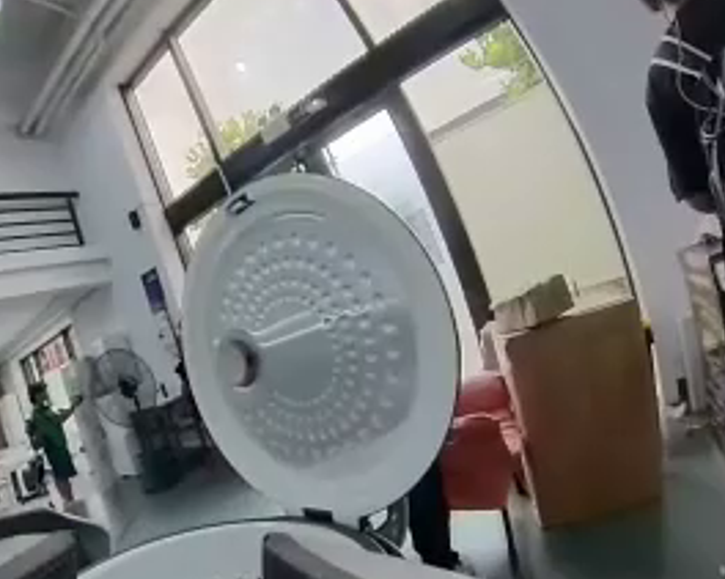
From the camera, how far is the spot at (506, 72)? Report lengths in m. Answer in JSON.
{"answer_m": 2.80}
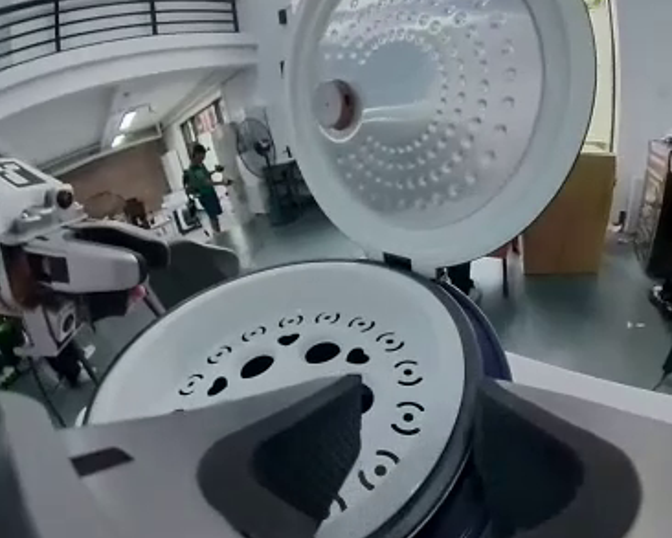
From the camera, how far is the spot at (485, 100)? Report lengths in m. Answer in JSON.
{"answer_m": 0.13}
